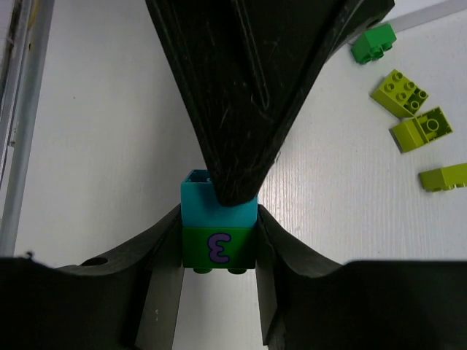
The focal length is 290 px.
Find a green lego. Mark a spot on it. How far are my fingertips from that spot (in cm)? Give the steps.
Where the fingertips would meet: at (221, 211), depth ≈ 14.9 cm
Green lego: at (398, 94), depth ≈ 30.2 cm
Forward = object depth - fingertip depth = 30.2 - 14.9 = 15.3 cm
Right of the fingertips ≈ 18.2 cm
Down from the fingertips ≈ -10.7 cm
Straight-line distance = √(forward² + right² + down²) = √(15.3² + 18.2² + (-10.7)²) = 26.1 cm
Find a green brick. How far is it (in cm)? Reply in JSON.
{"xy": [209, 247], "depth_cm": 12.0}
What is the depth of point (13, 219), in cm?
27.9
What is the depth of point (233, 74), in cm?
9.1
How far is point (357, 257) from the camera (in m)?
0.29
